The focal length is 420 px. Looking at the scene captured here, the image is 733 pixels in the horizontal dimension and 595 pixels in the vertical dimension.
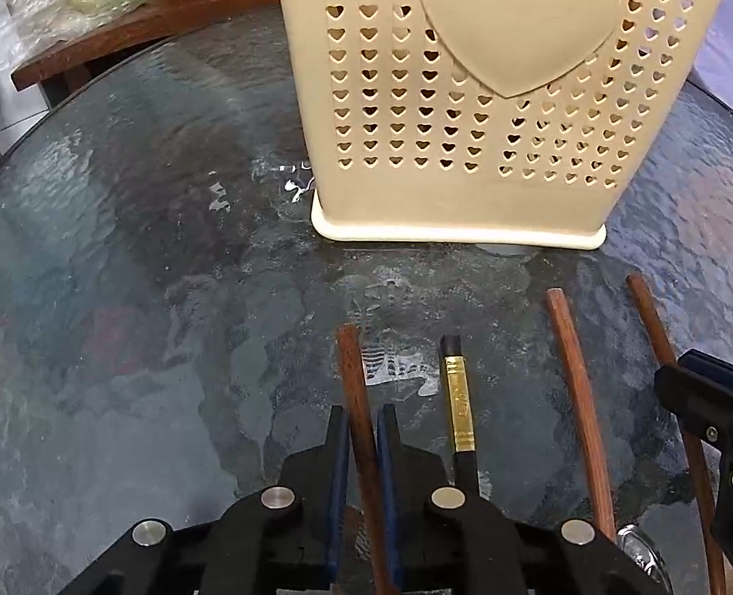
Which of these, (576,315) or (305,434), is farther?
(576,315)

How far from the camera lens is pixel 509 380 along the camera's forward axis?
0.138 meters

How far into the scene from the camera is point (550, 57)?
0.325 ft

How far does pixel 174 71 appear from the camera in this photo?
292mm

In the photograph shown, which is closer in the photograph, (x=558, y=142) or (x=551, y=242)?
(x=558, y=142)

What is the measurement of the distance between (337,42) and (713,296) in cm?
20.3

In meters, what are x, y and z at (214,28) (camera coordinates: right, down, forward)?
(-0.159, -0.284, 0.354)

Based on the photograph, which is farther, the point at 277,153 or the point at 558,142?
the point at 277,153

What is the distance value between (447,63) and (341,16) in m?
0.033

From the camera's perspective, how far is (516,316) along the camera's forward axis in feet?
0.499

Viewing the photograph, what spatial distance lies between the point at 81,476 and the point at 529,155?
199 millimetres

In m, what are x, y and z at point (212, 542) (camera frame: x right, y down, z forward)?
(-0.028, 0.044, 0.063)

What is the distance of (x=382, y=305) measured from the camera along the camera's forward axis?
15.6 centimetres

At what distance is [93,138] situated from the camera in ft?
0.788

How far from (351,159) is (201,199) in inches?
3.61

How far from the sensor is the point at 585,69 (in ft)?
0.332

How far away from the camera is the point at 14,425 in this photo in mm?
125
